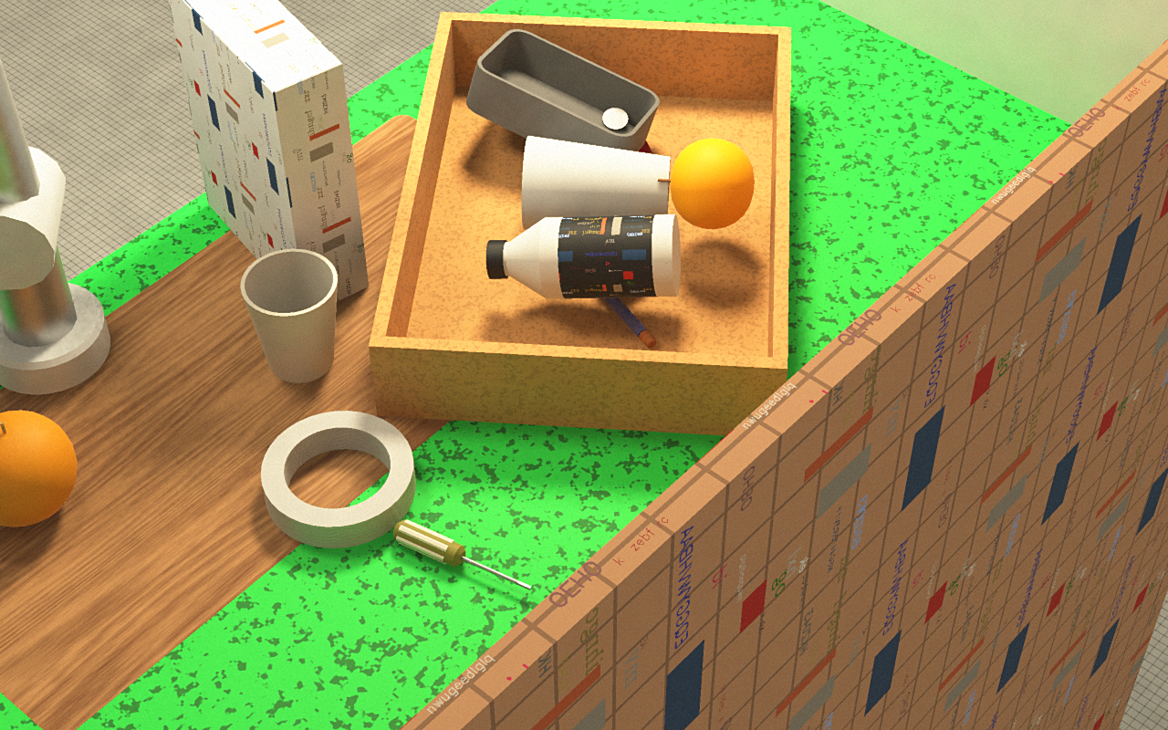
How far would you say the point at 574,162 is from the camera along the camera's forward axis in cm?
153.0

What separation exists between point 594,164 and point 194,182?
1.511 meters

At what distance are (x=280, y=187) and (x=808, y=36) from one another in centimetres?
56.6

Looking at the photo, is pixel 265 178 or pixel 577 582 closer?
pixel 577 582

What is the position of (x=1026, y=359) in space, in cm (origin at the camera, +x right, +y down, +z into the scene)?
(27.5, -0.4, 121.0)

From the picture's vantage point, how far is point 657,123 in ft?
5.504

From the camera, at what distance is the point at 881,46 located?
69.14 inches

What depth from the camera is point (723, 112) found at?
1.687 metres

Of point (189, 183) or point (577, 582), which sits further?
point (189, 183)

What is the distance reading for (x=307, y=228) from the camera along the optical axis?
146.3 cm

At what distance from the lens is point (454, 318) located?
1.516 meters

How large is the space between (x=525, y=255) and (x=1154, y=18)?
54.6 cm

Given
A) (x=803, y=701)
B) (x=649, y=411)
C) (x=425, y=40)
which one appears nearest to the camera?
(x=803, y=701)

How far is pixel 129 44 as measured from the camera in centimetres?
314.8

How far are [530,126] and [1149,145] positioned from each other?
566 millimetres

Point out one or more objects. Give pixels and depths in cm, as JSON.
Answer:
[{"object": "bottle", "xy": [593, 256], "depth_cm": 145.2}]

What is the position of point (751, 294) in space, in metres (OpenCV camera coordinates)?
(0.132, -0.056, 1.533)

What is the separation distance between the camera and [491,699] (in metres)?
0.855
